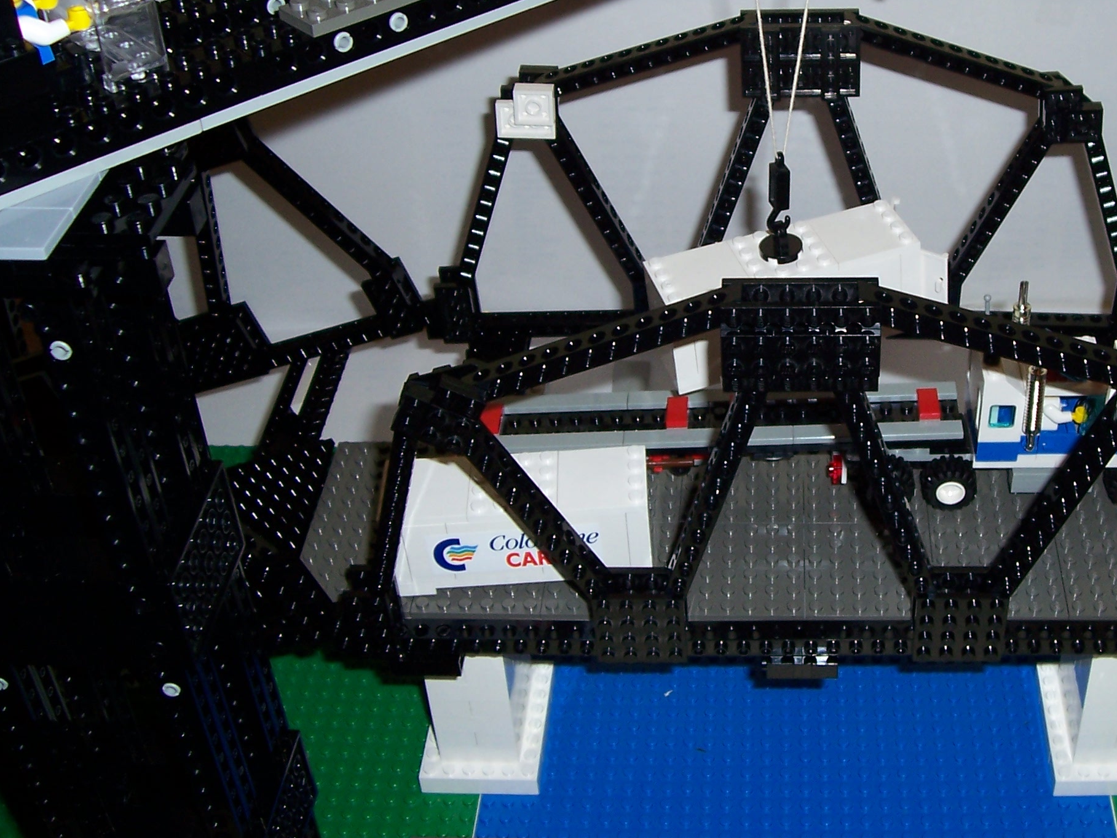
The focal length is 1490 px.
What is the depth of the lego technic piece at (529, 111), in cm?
59.6
